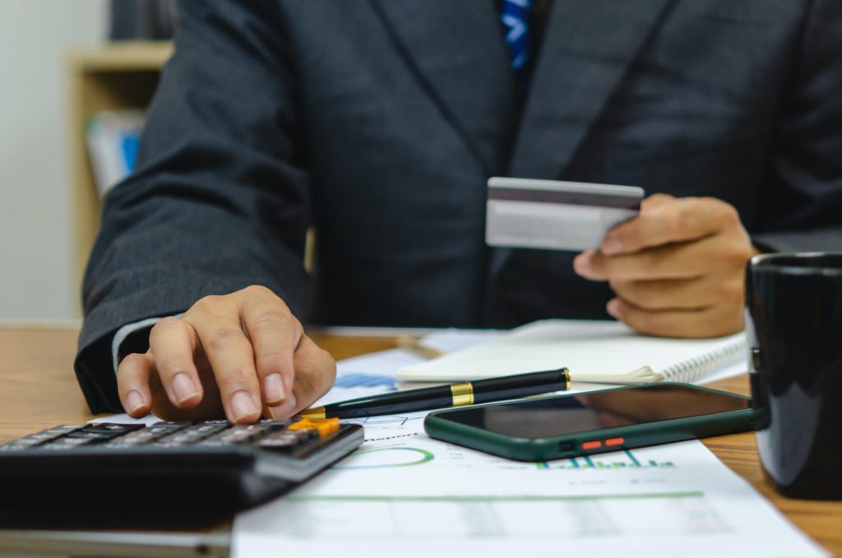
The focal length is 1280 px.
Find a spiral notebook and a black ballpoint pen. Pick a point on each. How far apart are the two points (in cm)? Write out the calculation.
Spiral notebook: pixel (589, 355), depth ≈ 71.8 cm
Black ballpoint pen: pixel (446, 396), depth ≈ 60.0 cm
Offset in the image plane ≈ 8.3 cm
Depth offset = 71.8 - 60.0 = 11.8 cm
Straight-line distance = sqrt(offset in the image plane^2 + depth offset^2) = sqrt(8.3^2 + 11.8^2) = 14.4 cm
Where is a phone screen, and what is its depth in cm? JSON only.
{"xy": [597, 410], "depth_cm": 56.7}
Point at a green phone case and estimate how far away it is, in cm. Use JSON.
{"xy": [583, 438], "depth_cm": 52.4}
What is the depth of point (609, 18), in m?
0.956
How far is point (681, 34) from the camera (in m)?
0.971
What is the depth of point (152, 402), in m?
0.588
